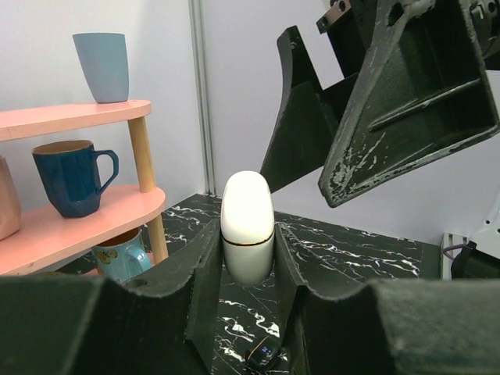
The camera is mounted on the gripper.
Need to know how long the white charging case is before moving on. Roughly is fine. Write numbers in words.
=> five centimetres
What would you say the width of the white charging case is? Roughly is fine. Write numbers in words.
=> two centimetres
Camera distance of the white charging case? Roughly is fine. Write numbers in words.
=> twelve centimetres
